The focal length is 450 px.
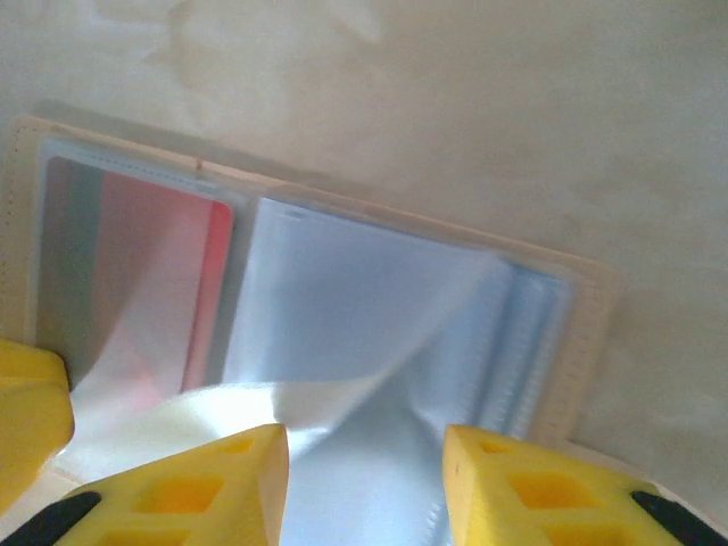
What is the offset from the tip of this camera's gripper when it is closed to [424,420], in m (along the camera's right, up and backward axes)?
(0.013, 0.003, -0.009)

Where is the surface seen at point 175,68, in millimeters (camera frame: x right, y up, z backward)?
(-50, 56, -119)

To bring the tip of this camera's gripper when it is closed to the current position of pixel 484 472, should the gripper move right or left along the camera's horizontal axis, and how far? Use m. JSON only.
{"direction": "right", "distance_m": 0.018}

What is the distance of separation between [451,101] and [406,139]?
1.3 cm

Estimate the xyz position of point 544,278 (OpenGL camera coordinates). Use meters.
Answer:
(0.041, 0.000, -0.101)

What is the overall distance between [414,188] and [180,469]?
2.98 inches

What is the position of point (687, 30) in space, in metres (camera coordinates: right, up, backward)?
(0.067, 0.051, -0.091)

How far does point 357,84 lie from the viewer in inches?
4.25

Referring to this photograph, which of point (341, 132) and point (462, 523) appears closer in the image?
point (462, 523)

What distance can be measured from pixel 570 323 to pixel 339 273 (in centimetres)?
5.4

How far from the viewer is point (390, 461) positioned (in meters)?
0.105

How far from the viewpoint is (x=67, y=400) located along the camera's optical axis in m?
0.110

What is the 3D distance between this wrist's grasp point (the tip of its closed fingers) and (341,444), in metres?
0.016

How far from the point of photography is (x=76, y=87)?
12.6 centimetres

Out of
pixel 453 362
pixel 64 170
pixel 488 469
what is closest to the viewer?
pixel 488 469

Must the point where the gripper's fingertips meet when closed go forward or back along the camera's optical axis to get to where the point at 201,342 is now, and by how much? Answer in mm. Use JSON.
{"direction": "forward", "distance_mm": 22}

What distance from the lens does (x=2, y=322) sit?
136 millimetres

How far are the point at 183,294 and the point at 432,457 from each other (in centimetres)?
7.4

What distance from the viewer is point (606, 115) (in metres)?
0.096

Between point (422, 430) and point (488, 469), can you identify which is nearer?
point (488, 469)

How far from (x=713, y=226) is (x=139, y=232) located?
0.443 feet

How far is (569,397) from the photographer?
10.3 centimetres

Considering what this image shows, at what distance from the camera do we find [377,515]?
10.7cm

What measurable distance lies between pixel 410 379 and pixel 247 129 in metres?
0.075

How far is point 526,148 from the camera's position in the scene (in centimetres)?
10.1

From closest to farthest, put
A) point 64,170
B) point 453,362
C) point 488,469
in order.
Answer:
point 488,469
point 453,362
point 64,170

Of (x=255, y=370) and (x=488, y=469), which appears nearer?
(x=488, y=469)
